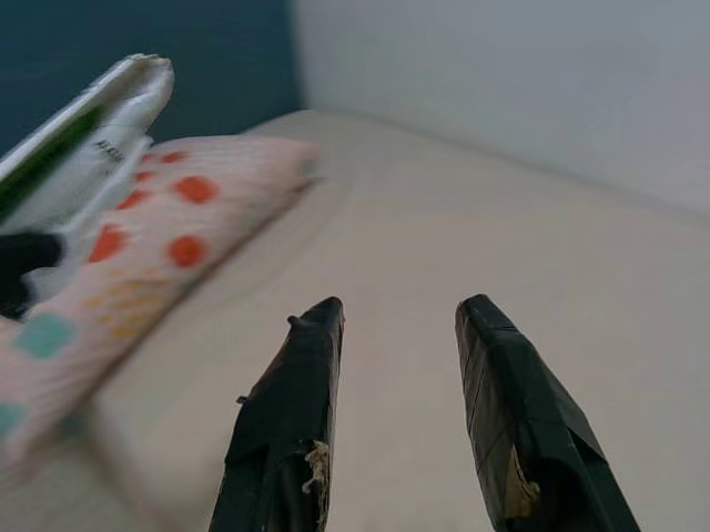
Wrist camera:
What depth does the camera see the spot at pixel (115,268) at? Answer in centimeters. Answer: 55.8
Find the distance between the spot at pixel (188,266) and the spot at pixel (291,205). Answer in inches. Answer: 10.4
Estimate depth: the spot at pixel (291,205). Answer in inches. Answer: 33.0
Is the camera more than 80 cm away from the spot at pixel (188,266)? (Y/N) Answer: N.
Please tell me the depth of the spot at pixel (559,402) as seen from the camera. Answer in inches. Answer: 2.8
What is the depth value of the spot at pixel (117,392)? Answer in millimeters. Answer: 548
